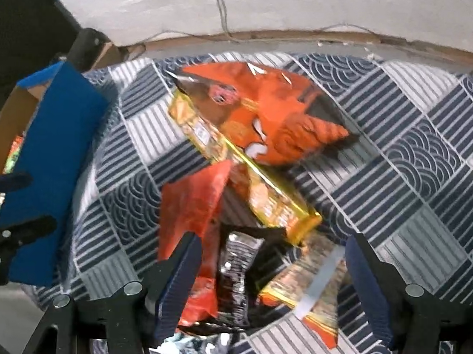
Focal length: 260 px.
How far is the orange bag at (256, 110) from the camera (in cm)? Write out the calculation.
Physical span ≈ 7.6 cm
Edge pixels: (231, 141), (290, 72)
Apparent span = √((290 - 231)² + (141 - 72)²) = 91 px
Distance = focal length × physical span / apparent span = 260 × 7.6 / 91 = 21.7 cm
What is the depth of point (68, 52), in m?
0.803
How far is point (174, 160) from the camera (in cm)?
28.8
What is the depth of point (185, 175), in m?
0.282
